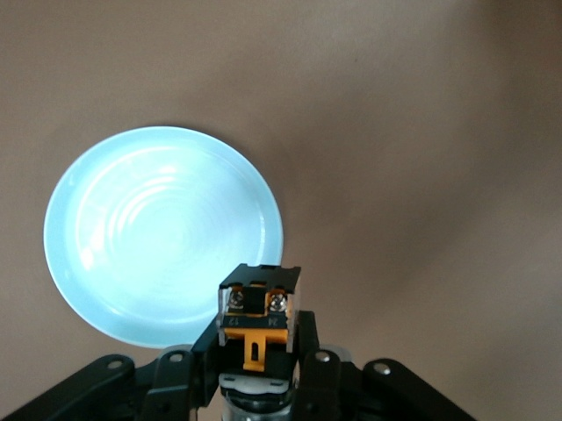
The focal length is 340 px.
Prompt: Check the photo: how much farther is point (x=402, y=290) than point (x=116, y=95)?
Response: 8.3 cm

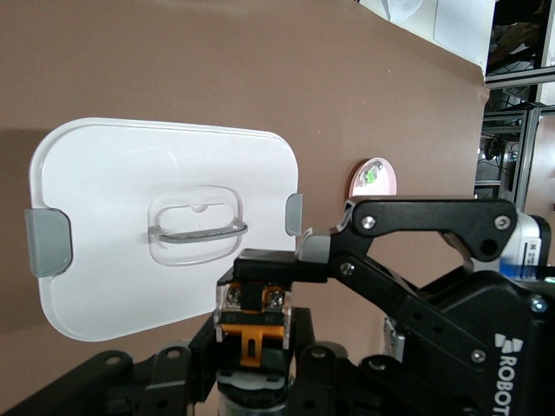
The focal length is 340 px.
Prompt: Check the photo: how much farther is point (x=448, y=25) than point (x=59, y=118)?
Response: 56.3 cm

